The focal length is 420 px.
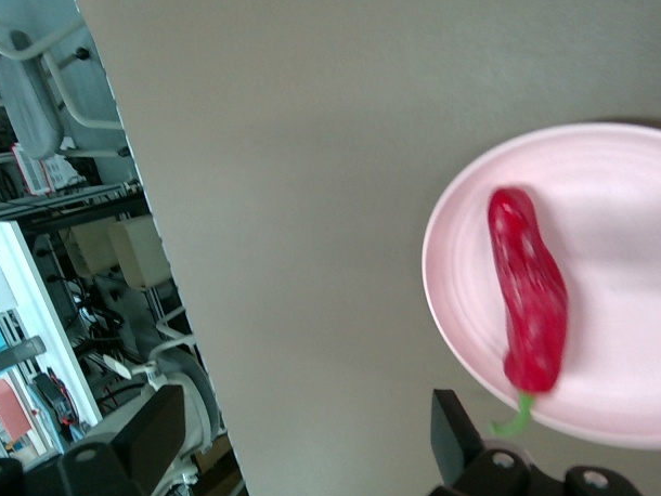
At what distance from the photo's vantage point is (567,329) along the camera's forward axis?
0.814 feet

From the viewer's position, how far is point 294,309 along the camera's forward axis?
0.466 metres

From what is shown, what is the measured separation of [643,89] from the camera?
21.0 cm

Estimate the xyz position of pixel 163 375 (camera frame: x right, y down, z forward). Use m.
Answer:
(-0.611, 0.465, 1.524)

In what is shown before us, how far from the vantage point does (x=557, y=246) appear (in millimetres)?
256

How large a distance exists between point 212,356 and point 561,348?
51.9 centimetres

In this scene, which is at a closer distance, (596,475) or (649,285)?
(596,475)

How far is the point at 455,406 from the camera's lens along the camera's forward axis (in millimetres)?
133

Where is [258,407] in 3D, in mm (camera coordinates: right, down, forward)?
(-104, 231, 601)

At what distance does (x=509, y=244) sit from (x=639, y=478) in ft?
0.629

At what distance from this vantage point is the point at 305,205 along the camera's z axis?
1.303ft

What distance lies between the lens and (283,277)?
458mm

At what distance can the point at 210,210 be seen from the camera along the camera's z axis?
50.4cm

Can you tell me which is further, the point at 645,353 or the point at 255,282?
the point at 255,282

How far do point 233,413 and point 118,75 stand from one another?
513 mm

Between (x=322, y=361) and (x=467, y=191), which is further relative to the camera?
(x=322, y=361)

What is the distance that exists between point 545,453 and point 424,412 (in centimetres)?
10.6
